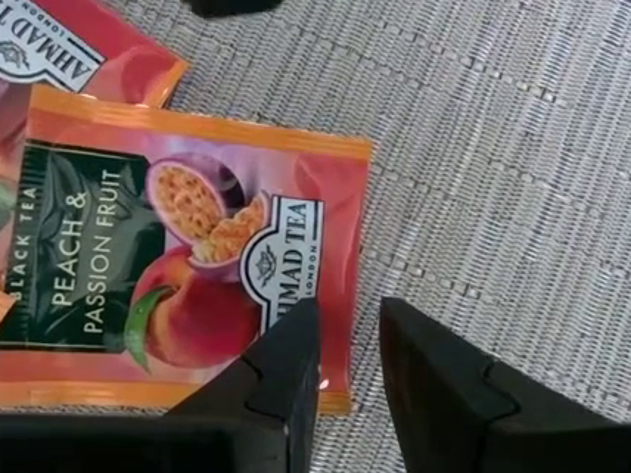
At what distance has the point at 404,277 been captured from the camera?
114 millimetres

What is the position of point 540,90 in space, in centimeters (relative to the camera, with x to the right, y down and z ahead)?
(5.6, -3.6, 12.1)

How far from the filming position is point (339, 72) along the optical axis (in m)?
0.113

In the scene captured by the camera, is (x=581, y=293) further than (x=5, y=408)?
Yes

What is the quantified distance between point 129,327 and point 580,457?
87 millimetres

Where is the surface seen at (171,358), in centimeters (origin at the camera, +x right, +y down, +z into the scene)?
(-3.2, 2.7, 10.3)

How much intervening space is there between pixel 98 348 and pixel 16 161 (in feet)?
0.143

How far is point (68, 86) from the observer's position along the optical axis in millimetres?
101

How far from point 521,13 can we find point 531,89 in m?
0.019

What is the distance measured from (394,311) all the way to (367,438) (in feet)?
0.116

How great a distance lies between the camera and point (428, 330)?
8.6 centimetres

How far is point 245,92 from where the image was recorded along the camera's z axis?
4.33 inches

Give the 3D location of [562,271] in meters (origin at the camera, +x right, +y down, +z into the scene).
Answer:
(0.060, 0.009, 0.120)

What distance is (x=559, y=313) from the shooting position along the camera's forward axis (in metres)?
0.119

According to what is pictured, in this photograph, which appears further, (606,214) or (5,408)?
(606,214)

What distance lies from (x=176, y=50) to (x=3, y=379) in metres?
0.081

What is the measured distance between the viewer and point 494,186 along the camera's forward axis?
11.8cm

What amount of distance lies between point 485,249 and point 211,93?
75 millimetres

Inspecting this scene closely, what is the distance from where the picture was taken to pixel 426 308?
0.114 metres

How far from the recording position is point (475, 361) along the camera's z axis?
0.074 metres
